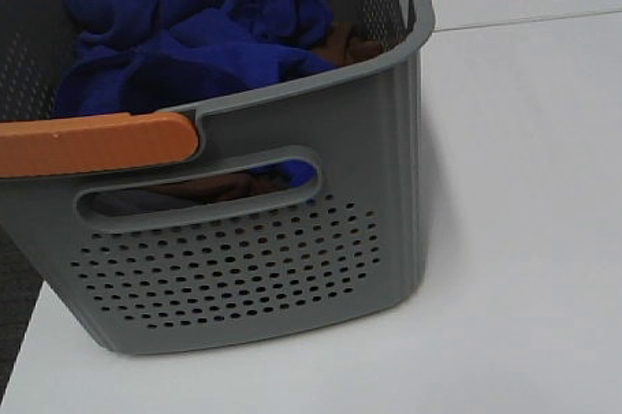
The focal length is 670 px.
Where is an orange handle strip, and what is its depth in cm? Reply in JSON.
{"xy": [79, 144], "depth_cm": 29.8}
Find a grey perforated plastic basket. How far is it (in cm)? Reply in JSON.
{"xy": [249, 261], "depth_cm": 38.7}
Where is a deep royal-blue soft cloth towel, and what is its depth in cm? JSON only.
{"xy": [193, 47], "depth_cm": 53.6}
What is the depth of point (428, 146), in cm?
57.5
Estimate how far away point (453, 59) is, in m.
0.660
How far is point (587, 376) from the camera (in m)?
0.419
